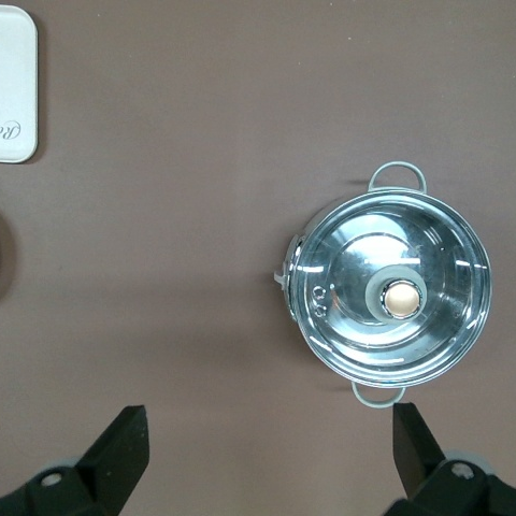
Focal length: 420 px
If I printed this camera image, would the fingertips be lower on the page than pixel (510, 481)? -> No.
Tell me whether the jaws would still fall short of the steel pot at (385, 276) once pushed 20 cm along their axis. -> Yes
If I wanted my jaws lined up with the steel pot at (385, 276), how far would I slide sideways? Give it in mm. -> 112 mm right or so.
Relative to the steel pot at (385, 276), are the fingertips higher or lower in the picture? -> The fingertips are lower in the picture.
